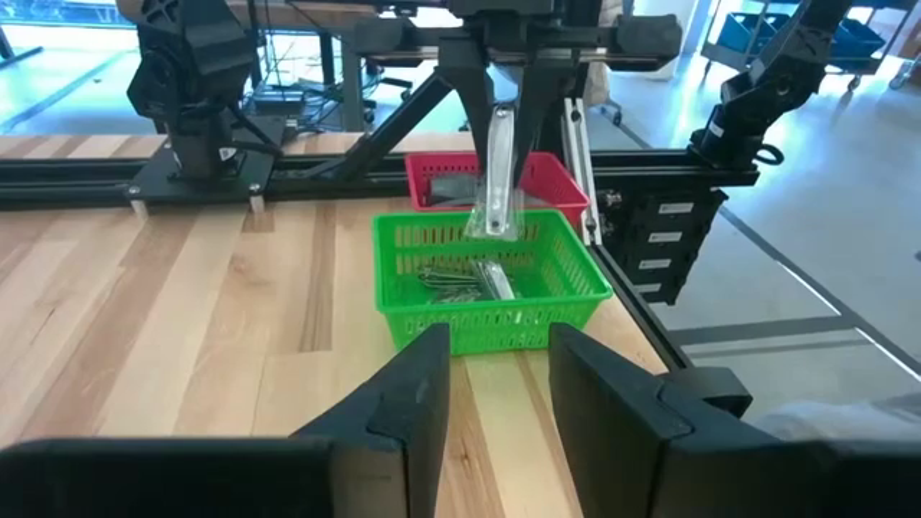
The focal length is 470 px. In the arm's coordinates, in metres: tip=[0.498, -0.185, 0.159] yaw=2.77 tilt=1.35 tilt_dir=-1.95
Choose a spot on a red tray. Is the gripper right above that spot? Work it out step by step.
Red tray: pixel (554, 176)
Going straight down, the gripper lands: below the picture
Offset right in the picture ≈ 0.082 m
Offset up in the picture ≈ 0.348 m
Picture right, in the arm's axes = (cos(yaw), sin(yaw)) = (cos(2.77), sin(2.77)) = (-0.932, 0.363)
Picture up, in the arm's axes = (-sin(yaw), cos(yaw)) = (-0.363, -0.932)
Move = offset right * picture right + offset up * picture up = 0.082 * (-0.932, 0.363) + 0.348 * (-0.363, -0.932) = (-0.203, -0.295) m
Target = tip + move = (0.498, -0.185) + (-0.203, -0.295) = (0.295, -0.480) m
Length of the move = sqrt((-0.203)^2 + (-0.295)^2) = 0.358 m
Lined up (within 0.02 m)? 0.358 >= 0.02, so no
